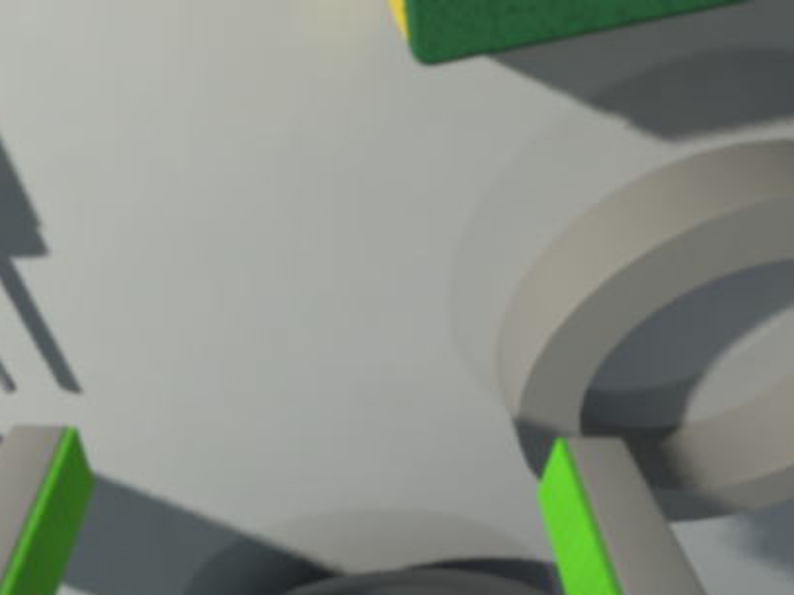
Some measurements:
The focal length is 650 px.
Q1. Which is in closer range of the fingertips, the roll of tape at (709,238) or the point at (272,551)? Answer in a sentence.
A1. The roll of tape, it's closer.

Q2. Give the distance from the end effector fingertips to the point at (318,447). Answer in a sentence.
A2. I'd put it at 4.1 inches.

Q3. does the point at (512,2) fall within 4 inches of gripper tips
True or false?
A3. True.

